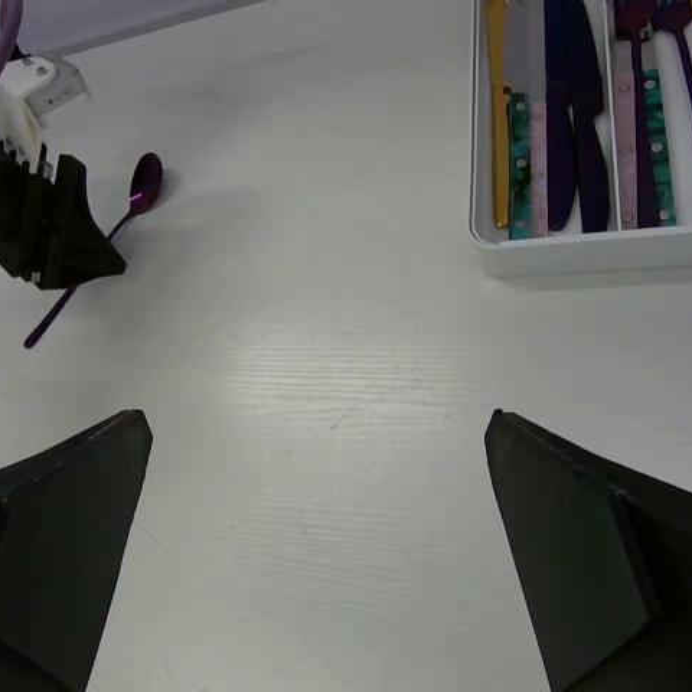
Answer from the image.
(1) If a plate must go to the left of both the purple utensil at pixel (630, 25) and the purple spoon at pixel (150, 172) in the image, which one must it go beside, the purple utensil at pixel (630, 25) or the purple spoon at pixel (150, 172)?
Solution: the purple spoon
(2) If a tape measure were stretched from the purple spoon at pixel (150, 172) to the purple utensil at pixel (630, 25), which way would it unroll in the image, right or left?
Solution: right
